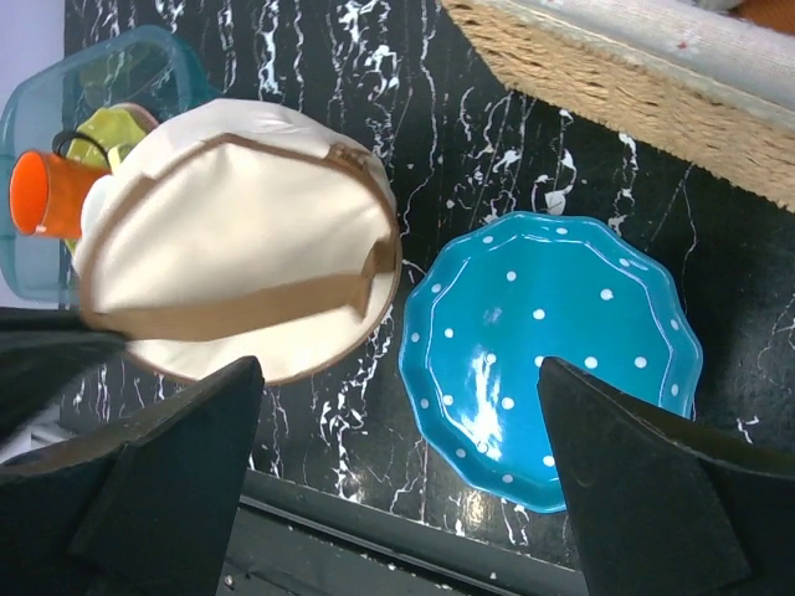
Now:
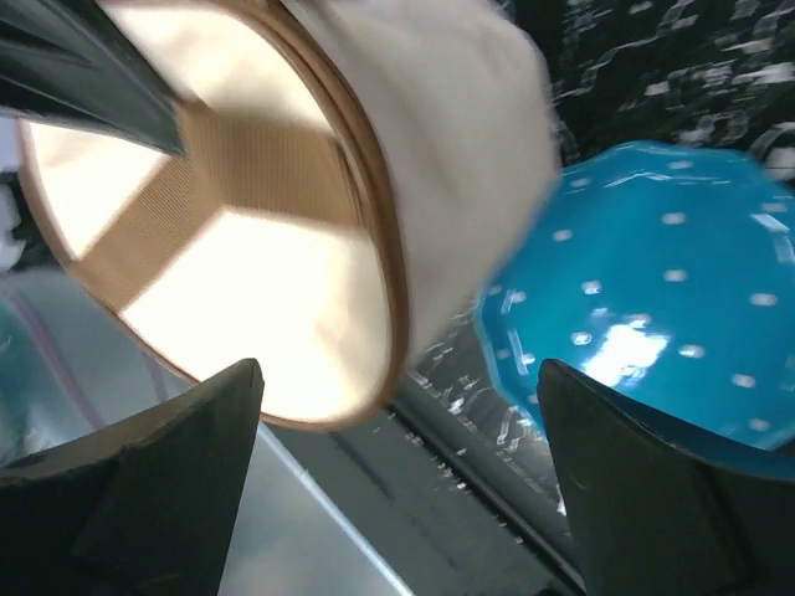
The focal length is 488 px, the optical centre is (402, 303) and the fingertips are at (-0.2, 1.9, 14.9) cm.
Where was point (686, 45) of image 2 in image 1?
[452, 168]
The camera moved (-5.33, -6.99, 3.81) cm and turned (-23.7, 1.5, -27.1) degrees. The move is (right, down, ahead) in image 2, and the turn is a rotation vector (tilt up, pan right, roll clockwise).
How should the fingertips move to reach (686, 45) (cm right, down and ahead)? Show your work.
Same point in image 1: (452, 168)
Lens distortion: small
Corrected for the turn = (452, 168) rotated by (23.7, -1.5, 27.1) degrees = (571, -36)
Parallax in x = 571 - 686 = -115 px
Pixels from centre = 571 - 402 = 169 px
Depth = (focal length × move right - pixels from centre × move ahead) / parallax = (488 × (-5.33) - 169 × 3.81) / (-115) = (-2601.04 - 643.89) / (-115) = -3244.93 / (-115) = 28.2 cm
Right of the camera ≈ 16.7 cm
Down from the camera ≈ -15.2 cm
Offset = (right, down, depth) - fingertips = (16.7, -15.2, 28.2) - (-0.2, 1.9, 14.9) = (16.9, -17.1, 13.3) cm
Between the fingers? no
